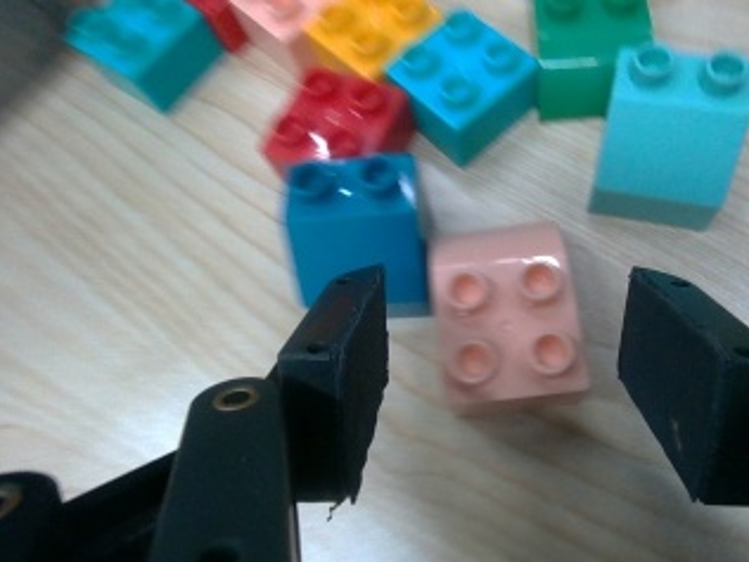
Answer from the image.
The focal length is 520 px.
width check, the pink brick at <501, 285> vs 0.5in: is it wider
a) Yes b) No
a
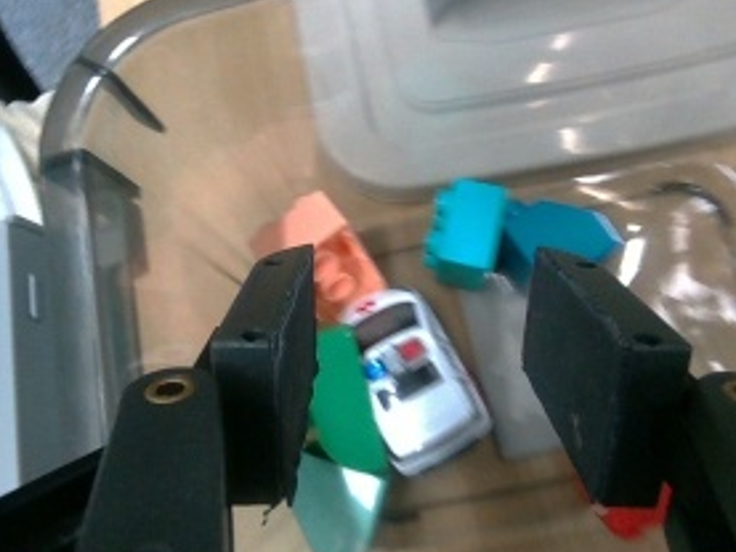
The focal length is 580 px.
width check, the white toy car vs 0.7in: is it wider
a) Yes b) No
a
